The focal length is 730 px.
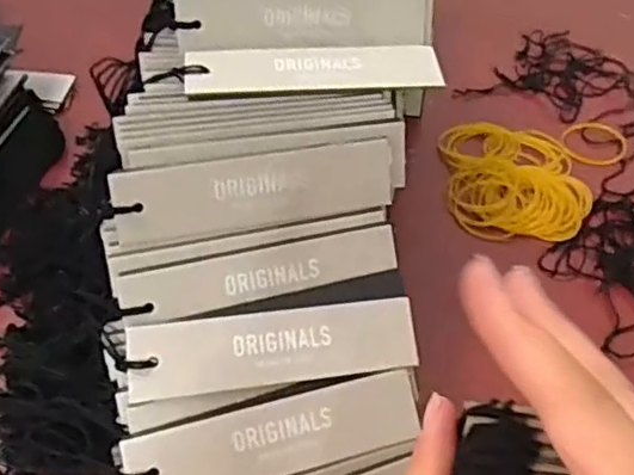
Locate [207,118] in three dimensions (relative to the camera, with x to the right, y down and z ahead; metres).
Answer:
(-0.051, -0.055, 0.342)

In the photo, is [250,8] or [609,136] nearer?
[250,8]

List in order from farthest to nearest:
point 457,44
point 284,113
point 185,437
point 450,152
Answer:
point 457,44 → point 450,152 → point 284,113 → point 185,437

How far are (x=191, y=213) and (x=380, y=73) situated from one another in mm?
119

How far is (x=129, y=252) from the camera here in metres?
0.324

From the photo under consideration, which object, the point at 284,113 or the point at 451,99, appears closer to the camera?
the point at 284,113

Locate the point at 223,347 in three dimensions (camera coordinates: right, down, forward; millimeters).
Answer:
(-40, 48, 315)

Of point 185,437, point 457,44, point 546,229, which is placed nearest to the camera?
point 185,437

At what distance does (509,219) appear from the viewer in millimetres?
454

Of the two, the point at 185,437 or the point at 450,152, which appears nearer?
the point at 185,437

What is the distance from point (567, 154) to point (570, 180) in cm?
3.5

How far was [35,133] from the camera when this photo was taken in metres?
0.483

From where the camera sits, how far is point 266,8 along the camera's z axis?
364 mm

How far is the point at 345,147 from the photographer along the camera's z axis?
33.9 cm

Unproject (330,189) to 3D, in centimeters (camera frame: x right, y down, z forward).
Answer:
(0.6, -2.3, 34.0)

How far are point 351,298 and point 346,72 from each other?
115mm

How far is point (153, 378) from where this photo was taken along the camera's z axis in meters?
0.308

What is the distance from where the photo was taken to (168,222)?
32.6 cm

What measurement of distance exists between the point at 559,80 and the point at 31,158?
39.2 centimetres

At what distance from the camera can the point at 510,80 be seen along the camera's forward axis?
1.844 feet

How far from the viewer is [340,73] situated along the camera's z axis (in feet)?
1.190

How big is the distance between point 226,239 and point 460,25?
36.1cm
